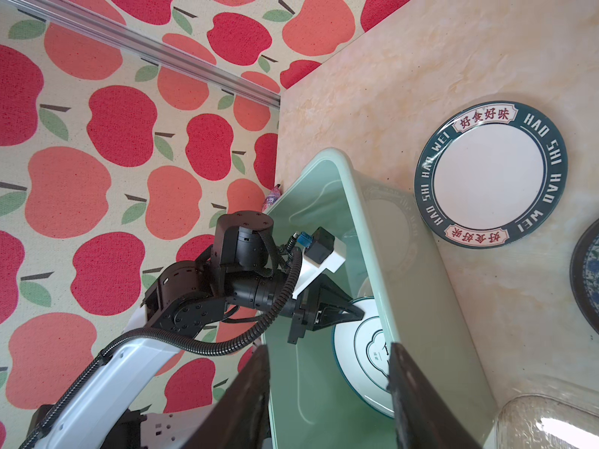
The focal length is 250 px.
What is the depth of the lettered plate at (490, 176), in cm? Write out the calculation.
Real size ≈ 18.4 cm
Edges: (460, 112), (522, 237)
Apparent size = sqrt((522 - 460)^2 + (237 - 112)^2) = 140 px
Depth = focal length * real size / apparent size = 250 * 18.4 / 140 = 32.9 cm
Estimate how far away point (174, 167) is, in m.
0.697
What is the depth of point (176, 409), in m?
0.706
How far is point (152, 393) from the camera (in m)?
0.670
